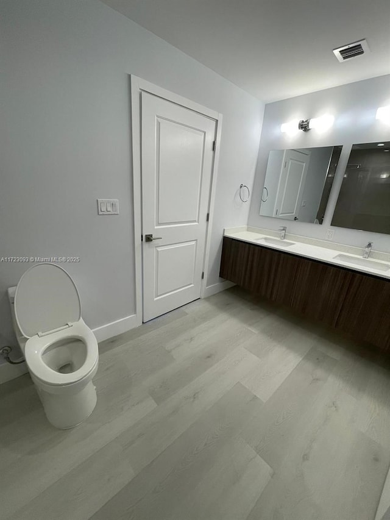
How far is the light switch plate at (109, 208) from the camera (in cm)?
152.2
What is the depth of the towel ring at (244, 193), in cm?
253.8
